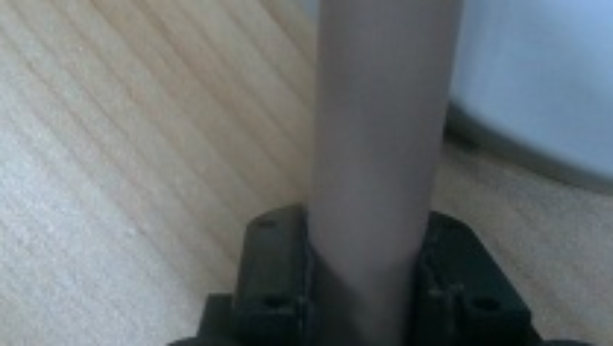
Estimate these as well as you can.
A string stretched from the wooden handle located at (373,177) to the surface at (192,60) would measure 1.9 inches.
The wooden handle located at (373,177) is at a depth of 2.9 inches.
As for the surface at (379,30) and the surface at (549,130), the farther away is the surface at (549,130).
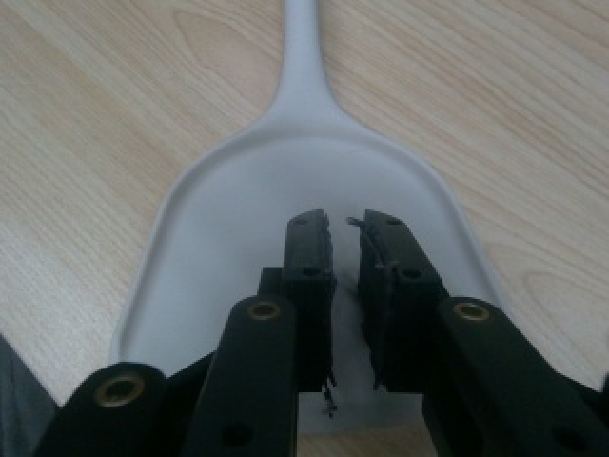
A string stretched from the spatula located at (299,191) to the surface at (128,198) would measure 2.4 inches.
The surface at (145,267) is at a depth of 4.8 inches.
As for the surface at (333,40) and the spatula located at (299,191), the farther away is the surface at (333,40).
